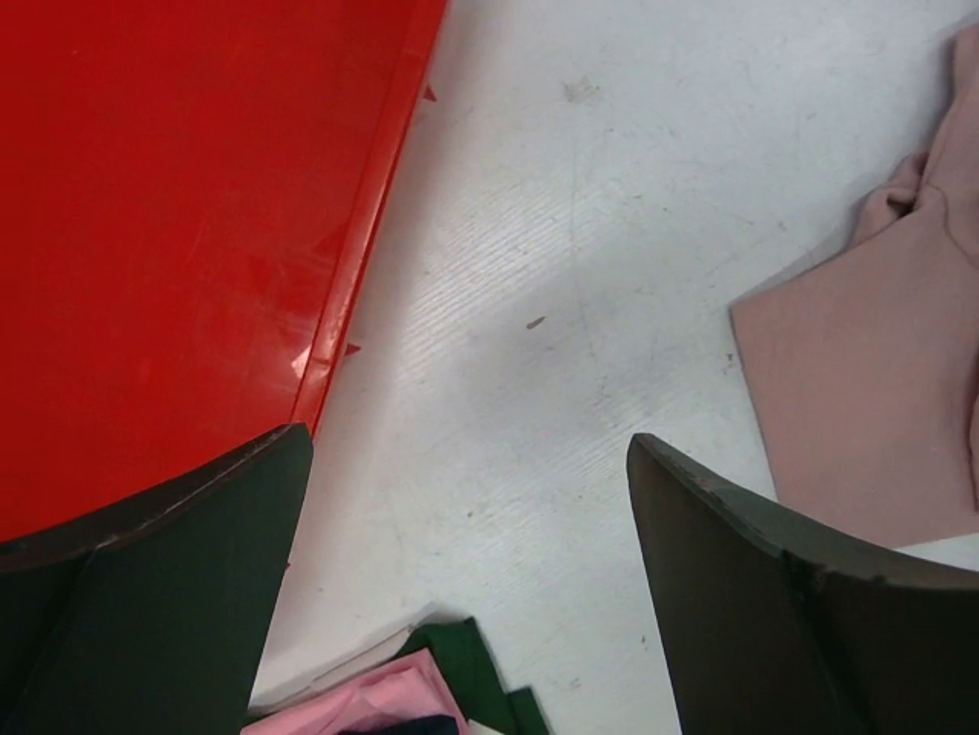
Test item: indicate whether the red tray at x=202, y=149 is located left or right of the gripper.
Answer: Left
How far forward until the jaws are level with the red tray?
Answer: 23.4 cm
